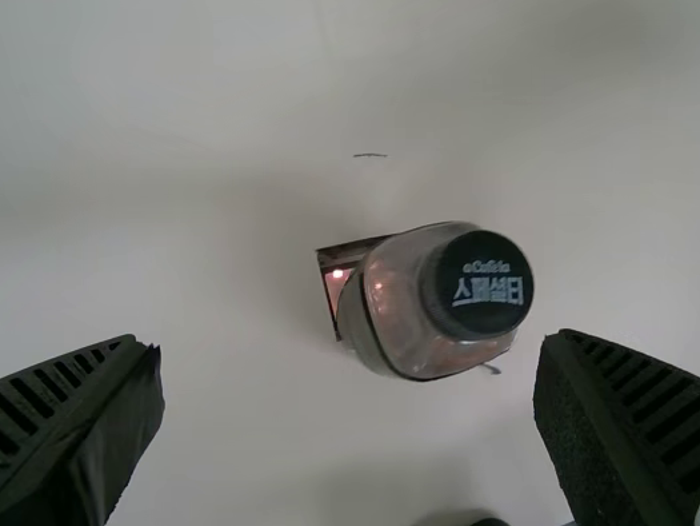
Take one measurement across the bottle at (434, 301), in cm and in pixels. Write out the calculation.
True span: about 6.2 cm
Edge pixels: (412, 229), (457, 372)
Apparent span = sqrt((457 - 412)^2 + (372 - 229)^2) = 150 px
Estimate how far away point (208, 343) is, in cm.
31.6
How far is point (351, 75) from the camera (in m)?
0.355
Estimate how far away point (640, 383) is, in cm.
9.3
